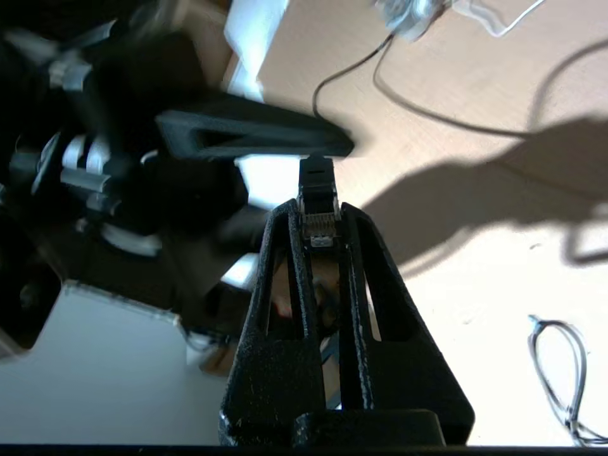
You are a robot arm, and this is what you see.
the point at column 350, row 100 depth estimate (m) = 0.686
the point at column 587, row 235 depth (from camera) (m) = 0.341
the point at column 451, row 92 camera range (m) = 0.498
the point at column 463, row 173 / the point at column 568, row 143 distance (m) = 0.107
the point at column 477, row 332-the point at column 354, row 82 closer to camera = point at column 477, row 332
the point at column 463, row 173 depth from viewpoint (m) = 0.458
